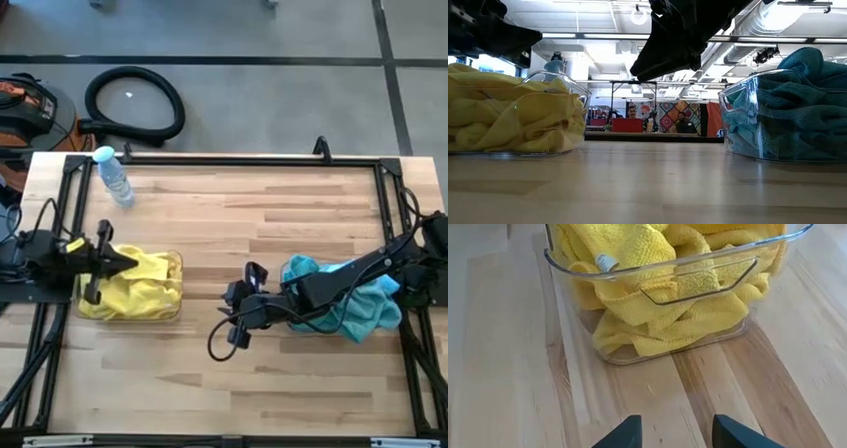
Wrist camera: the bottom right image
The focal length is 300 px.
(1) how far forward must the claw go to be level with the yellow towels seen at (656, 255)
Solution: 9.6 cm
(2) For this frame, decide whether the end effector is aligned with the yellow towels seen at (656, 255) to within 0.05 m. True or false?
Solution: False
